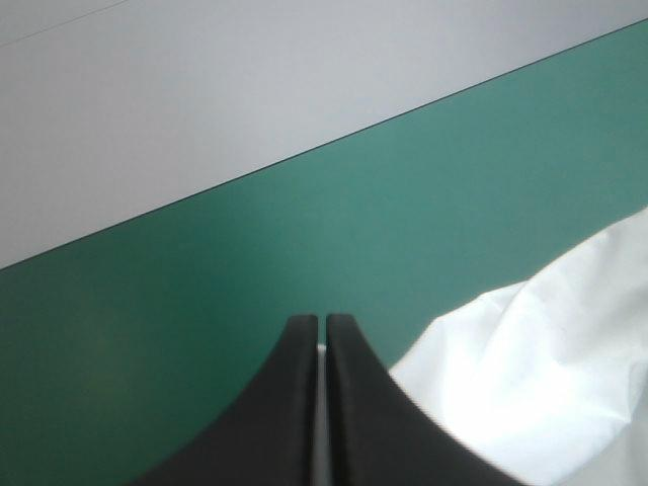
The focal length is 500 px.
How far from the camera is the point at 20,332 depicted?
46.9cm

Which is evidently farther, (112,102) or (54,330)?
(112,102)

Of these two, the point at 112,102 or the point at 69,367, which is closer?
the point at 69,367

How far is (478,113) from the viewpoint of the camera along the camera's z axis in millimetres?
521

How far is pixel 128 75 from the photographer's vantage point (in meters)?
0.616

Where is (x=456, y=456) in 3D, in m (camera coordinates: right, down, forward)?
(0.017, 0.030, 0.064)

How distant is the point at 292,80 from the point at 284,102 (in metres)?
0.034

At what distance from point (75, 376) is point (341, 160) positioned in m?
0.317

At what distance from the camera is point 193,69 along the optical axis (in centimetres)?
60.8

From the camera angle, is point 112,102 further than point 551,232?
Yes

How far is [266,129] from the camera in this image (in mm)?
549

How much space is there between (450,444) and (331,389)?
0.034 m

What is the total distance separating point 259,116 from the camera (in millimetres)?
559

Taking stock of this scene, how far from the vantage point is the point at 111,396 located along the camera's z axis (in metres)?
0.429

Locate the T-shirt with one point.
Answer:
(547, 385)

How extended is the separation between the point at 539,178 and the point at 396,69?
7.88 inches

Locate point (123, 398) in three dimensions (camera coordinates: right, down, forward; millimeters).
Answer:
(-166, 152, 427)

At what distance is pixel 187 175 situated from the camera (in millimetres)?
532
